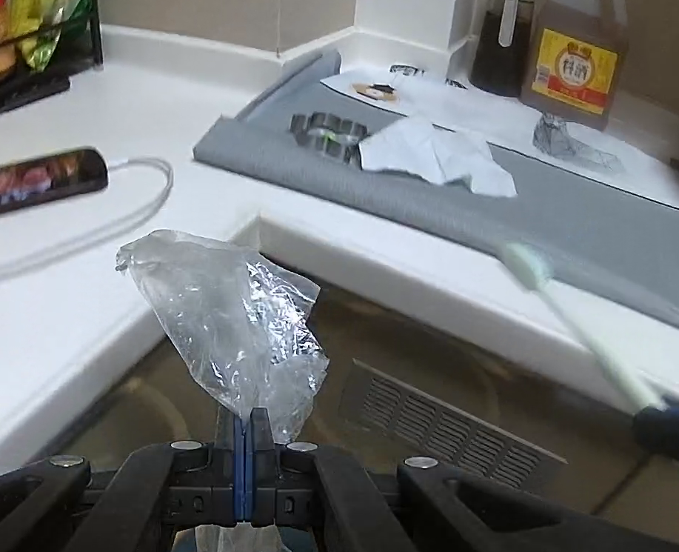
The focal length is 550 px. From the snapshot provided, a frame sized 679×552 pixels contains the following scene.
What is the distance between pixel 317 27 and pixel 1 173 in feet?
1.449

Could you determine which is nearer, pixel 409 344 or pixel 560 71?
pixel 409 344

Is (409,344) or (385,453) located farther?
(385,453)

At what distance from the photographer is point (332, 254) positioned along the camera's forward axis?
1.440 ft

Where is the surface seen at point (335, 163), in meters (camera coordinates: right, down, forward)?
(-0.003, -0.100, 0.486)

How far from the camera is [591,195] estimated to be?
1.792 ft

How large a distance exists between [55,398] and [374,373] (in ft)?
0.991

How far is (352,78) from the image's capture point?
0.712 m

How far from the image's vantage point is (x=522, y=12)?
0.715 m

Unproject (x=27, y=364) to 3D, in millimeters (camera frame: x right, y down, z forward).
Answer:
(-191, 55, 298)

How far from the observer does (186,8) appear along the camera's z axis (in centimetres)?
63.3

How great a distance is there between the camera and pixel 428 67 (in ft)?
2.521

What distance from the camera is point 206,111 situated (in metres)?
0.608

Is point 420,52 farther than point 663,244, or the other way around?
point 420,52

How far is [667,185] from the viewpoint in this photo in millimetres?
590

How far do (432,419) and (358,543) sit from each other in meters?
0.466

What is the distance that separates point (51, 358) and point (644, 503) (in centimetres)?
51.4
